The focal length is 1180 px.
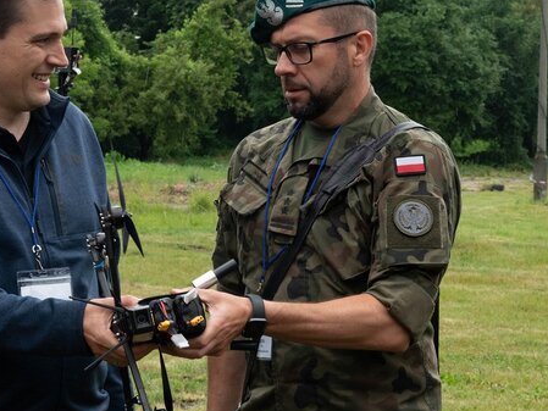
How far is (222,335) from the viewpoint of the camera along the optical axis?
11.0 ft

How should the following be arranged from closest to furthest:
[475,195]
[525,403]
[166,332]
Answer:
[166,332] < [525,403] < [475,195]

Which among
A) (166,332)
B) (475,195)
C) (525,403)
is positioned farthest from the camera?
(475,195)

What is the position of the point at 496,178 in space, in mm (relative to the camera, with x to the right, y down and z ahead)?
(9542, -1153, 51290)

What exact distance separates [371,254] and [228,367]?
731mm

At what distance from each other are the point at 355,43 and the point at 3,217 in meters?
1.31

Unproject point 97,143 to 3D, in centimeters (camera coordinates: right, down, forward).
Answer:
(-58, -21, 387)

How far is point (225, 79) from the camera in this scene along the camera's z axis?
5371 centimetres

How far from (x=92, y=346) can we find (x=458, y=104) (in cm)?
5600

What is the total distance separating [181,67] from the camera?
5041 cm

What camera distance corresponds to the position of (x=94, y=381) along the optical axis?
359cm

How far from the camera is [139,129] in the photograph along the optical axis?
51017mm

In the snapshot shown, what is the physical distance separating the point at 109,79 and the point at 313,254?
4597 cm

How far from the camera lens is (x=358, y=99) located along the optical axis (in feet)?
12.7

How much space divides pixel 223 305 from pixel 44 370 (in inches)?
22.2

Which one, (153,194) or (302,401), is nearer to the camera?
(302,401)

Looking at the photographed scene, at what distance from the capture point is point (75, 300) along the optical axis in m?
3.29

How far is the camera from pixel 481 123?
6034 cm

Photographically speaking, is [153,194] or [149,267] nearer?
[149,267]

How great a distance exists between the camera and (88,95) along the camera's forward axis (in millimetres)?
46476

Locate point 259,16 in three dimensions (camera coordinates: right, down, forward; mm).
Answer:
(-50, -639, 3989)

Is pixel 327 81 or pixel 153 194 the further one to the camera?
pixel 153 194

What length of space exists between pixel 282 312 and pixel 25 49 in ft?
3.54
